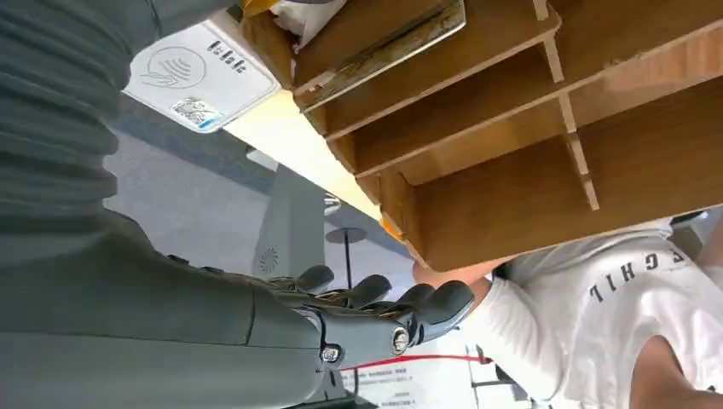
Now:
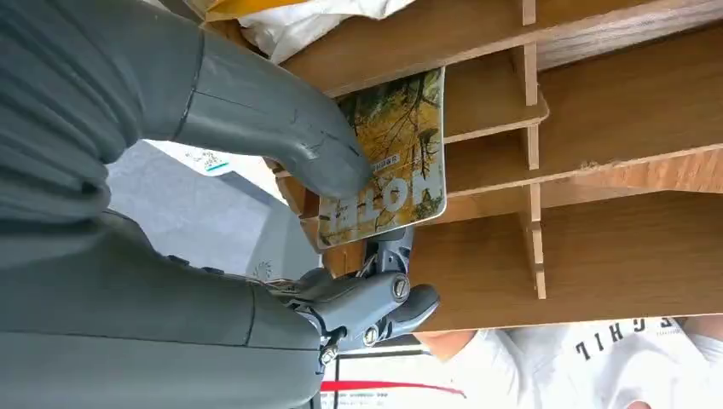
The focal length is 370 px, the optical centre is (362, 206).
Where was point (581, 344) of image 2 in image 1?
[593, 288]
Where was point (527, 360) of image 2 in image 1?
[542, 310]
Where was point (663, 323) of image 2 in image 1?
[675, 258]
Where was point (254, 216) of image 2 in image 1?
[254, 207]
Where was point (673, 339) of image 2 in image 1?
[685, 273]
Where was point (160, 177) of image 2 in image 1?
[155, 178]
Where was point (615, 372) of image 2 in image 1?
[630, 310]
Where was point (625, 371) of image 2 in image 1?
[640, 308]
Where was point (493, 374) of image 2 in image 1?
[510, 326]
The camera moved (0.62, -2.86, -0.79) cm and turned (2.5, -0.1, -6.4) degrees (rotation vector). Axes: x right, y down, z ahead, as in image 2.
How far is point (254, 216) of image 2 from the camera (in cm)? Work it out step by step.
In image 1: (254, 207)
Lens distortion: small
Corrected for the turn = (254, 207) rotated by (-2.5, 0.1, 6.4) degrees = (254, 211)
Parallax in y = 211 − 216 = -5 px, too small to triangulate
Depth ≈ 207.9 cm
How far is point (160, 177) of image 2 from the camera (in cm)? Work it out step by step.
In image 1: (155, 178)
Lens distortion: small
Corrected for the turn = (155, 178) rotated by (-2.5, 0.1, 6.4) degrees = (160, 171)
Parallax in y = 171 − 177 = -6 px, too small to triangulate
Depth ≈ 171.2 cm
